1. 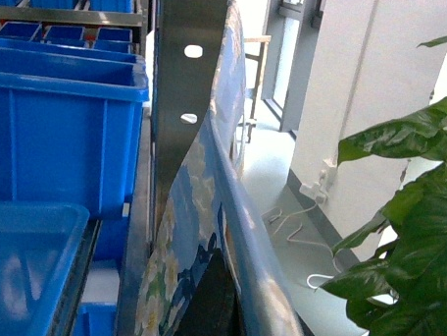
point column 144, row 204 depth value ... 47.8 cm.
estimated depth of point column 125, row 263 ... 36.8 cm.
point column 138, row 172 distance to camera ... 54.1 cm.
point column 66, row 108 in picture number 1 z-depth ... 42.2 cm.
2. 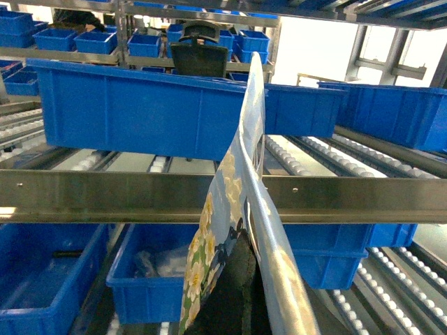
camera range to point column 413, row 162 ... 80.2 cm.
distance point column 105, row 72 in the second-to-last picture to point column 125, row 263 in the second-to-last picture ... 51.0 cm.
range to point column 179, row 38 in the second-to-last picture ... 25.9 cm.
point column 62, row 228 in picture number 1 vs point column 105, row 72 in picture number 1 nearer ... Point column 62, row 228 in picture number 1.
